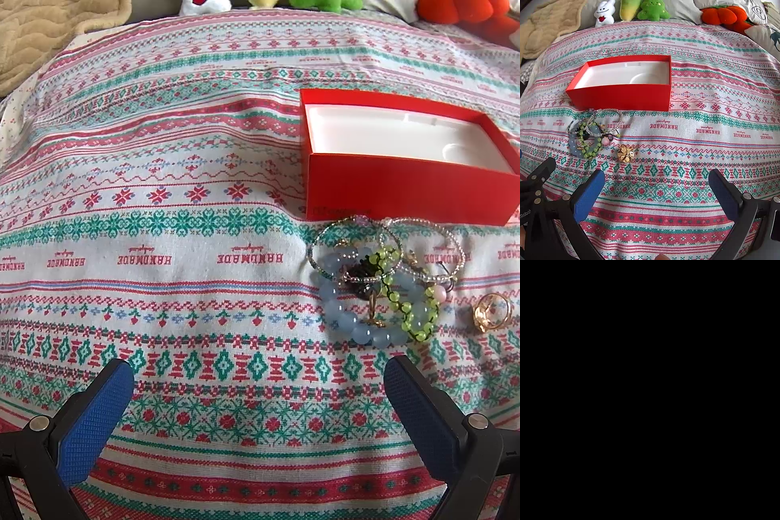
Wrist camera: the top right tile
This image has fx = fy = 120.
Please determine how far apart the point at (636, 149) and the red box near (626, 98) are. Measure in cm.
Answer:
Looks like 8.0 centimeters.
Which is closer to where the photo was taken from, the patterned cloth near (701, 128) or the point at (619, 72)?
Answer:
Going with the patterned cloth near (701, 128).
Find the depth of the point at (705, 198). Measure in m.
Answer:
Maybe 0.128 meters.
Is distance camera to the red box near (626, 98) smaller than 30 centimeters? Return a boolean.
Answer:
True
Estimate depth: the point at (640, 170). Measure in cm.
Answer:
Approximately 16.0 centimeters.
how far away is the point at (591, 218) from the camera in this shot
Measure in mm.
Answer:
121 millimeters from the camera.
